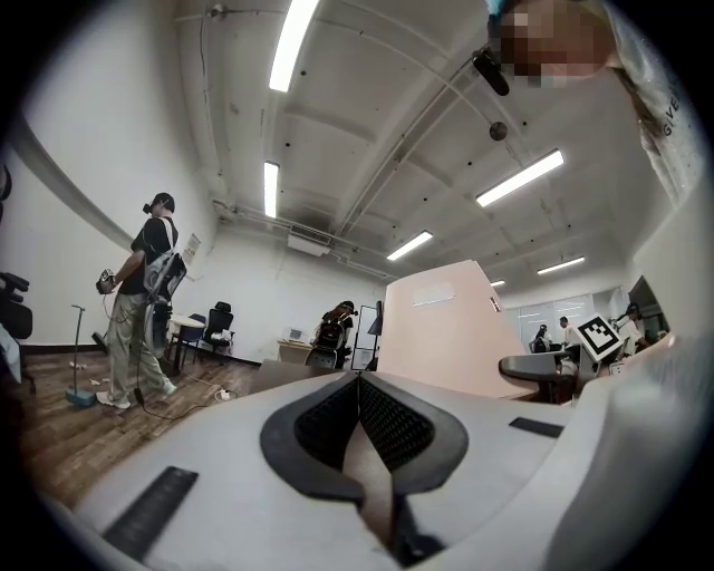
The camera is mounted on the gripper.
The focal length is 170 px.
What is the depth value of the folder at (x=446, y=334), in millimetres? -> approximately 280 millimetres
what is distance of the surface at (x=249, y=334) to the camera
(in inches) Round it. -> approximately 130 inches
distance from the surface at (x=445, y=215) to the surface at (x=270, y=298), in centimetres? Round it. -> approximately 438 centimetres
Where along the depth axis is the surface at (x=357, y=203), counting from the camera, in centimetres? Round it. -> approximately 298 centimetres
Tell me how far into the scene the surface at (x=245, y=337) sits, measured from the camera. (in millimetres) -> approximately 3264 millimetres
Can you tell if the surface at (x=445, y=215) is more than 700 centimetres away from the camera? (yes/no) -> no
